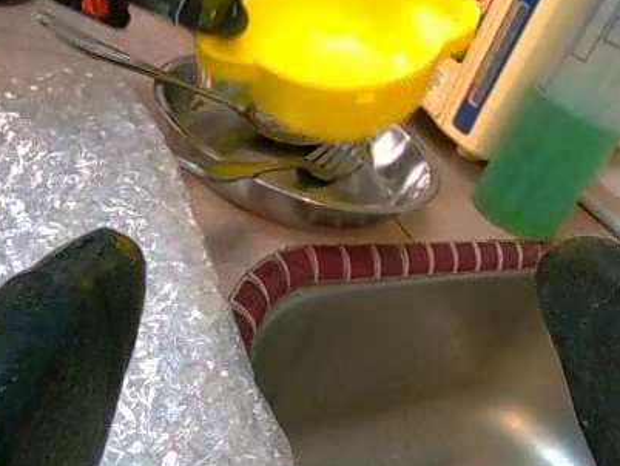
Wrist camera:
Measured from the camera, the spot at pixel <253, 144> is thirteen inches away.
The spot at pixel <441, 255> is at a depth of fourteen inches.
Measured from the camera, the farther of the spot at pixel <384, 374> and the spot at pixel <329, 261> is the spot at pixel <384, 374>.
